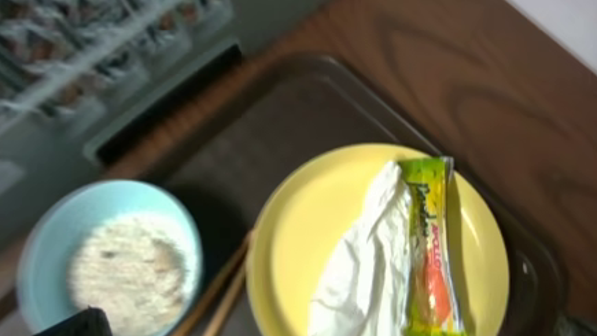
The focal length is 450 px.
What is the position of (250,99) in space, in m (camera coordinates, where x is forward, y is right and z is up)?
(0.388, -0.040, 0.058)

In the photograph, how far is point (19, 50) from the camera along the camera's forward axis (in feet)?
1.34

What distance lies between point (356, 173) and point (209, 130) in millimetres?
129

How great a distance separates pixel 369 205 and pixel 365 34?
0.539 ft

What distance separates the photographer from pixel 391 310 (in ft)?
1.00

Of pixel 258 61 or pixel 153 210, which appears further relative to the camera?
pixel 258 61

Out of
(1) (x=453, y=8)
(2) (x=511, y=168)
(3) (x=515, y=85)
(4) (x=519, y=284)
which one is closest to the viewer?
(4) (x=519, y=284)

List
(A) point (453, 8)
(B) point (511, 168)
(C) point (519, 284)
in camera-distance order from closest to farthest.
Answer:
(C) point (519, 284)
(B) point (511, 168)
(A) point (453, 8)

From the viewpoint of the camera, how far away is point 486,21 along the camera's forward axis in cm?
39.7

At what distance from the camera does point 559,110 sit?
364 millimetres

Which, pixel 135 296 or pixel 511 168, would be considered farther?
pixel 511 168

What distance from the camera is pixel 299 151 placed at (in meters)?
0.37

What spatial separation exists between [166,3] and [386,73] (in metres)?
0.19

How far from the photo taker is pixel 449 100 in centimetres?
37.5

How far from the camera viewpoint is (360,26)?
0.41 meters

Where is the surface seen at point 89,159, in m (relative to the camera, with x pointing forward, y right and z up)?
(0.356, -0.161, 0.006)

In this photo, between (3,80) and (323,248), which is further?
(3,80)

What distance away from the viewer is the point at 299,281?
33.0cm

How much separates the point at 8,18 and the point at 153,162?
0.645ft

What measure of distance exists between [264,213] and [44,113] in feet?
0.52

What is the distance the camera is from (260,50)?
1.324 feet

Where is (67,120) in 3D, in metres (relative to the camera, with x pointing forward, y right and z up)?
(0.319, -0.159, 0.033)

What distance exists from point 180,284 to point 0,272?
0.15 meters
